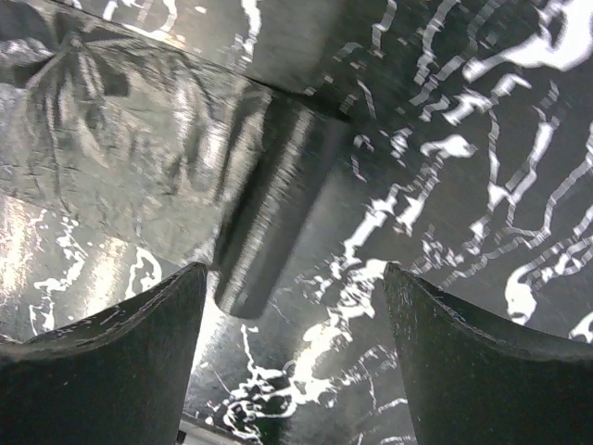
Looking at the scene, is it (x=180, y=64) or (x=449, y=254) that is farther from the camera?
(x=449, y=254)

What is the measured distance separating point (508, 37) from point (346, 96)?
7.1 cm

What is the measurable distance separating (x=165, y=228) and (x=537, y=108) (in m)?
0.204

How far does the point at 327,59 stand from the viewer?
164 mm

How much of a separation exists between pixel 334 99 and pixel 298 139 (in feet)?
0.091

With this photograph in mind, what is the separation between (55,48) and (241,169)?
0.350 feet

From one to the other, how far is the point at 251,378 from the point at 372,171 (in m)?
0.181

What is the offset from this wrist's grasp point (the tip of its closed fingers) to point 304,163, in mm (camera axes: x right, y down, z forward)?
(4, -48, 18)

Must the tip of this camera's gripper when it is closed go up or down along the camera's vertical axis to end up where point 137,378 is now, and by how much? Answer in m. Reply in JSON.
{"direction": "down", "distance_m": 0.017}

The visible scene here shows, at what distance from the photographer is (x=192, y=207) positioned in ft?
0.684

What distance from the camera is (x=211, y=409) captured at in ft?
0.970

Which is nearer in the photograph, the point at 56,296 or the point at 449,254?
the point at 449,254

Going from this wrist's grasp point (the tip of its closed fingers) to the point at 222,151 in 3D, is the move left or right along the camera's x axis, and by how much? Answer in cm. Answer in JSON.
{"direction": "left", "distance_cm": 3.9}

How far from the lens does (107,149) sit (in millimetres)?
198

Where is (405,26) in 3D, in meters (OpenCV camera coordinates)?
(0.045, -0.086, 0.154)

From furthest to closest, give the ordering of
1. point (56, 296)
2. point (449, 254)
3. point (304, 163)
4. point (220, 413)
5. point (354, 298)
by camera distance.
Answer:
point (220, 413) > point (56, 296) > point (354, 298) > point (449, 254) > point (304, 163)

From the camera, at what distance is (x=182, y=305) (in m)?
0.118

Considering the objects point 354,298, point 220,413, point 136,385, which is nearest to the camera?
point 136,385

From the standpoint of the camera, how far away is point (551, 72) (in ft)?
0.511

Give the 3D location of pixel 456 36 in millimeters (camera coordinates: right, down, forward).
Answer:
(67, -81, 154)

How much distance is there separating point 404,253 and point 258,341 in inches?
4.68

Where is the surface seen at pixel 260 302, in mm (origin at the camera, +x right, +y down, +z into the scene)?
(-22, 42, 203)

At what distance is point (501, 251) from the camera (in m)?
0.198

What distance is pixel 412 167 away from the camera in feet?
0.598

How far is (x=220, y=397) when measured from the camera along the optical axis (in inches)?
11.29

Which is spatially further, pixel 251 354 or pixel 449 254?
pixel 251 354

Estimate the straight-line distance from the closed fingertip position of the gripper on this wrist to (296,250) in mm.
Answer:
65
